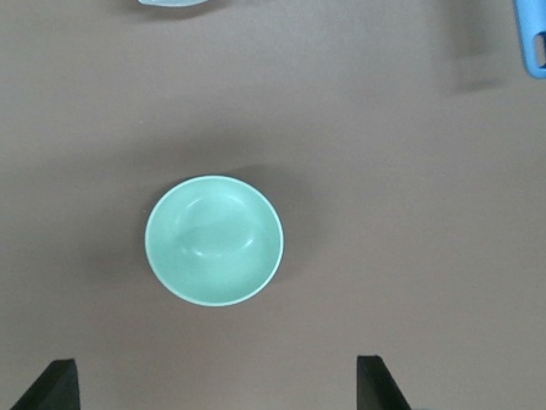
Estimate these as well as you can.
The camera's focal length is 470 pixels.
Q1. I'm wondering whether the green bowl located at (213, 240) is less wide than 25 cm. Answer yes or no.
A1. yes

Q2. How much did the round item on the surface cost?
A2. The photo can't tell us its price.

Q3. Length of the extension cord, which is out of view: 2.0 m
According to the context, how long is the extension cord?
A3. The extension cord is 2.0 m long.

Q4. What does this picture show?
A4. A mint-green bowl sits on a plain grey-brown surface, with parts of two light blue or blue objects at the top edge and two dark gripper fingers at the bottom.

